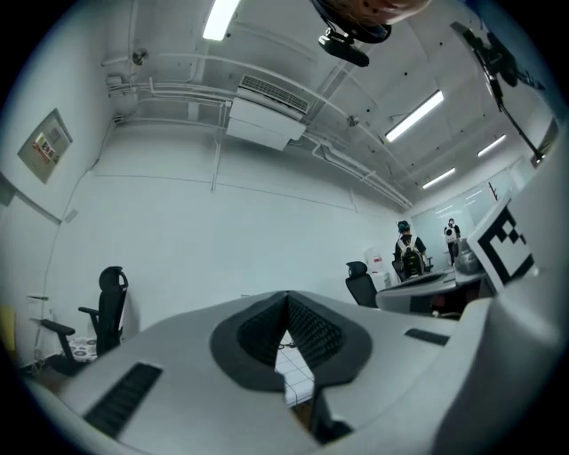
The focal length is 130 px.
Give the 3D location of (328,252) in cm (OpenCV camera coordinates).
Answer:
(60.7, 36.5, 179.2)

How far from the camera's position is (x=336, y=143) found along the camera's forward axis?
6.755ft

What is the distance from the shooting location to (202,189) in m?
1.26

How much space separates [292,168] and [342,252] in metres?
1.54

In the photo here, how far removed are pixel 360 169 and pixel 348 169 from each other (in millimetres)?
317

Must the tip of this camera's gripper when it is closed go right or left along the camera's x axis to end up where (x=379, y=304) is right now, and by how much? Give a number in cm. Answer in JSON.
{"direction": "right", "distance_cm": 11.3}

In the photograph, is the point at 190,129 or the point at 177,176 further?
the point at 190,129

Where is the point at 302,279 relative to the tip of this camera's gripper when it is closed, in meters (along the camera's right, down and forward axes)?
(0.197, 0.556, 1.361)

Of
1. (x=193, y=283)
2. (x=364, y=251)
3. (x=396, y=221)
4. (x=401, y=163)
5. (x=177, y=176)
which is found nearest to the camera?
(x=193, y=283)

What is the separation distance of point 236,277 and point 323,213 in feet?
4.89

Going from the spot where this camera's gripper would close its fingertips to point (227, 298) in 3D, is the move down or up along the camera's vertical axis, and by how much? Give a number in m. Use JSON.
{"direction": "down", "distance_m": 0.586}

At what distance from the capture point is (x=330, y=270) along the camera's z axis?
170.8 cm

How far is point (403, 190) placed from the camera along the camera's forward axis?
3975 millimetres

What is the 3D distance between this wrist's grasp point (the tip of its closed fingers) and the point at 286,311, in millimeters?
21

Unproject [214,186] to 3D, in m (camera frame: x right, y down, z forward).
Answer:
(-0.761, -0.441, 1.324)

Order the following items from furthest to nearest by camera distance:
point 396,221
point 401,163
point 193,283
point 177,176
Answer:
point 396,221
point 401,163
point 177,176
point 193,283

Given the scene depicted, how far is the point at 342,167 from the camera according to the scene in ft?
6.93

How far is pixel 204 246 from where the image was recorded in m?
1.11

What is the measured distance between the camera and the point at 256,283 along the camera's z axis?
4.027 ft

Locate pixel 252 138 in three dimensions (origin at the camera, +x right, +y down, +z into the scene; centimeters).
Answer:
(-41.9, -116.6, 154.7)

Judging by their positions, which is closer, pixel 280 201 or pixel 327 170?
pixel 280 201

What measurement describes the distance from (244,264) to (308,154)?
7.370 feet

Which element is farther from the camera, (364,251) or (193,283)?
(364,251)

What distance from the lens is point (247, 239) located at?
133.2 centimetres

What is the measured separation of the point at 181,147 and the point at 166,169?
1.196ft

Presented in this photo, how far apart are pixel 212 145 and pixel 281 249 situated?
160.7 centimetres

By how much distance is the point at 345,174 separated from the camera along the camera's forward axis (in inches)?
112.54
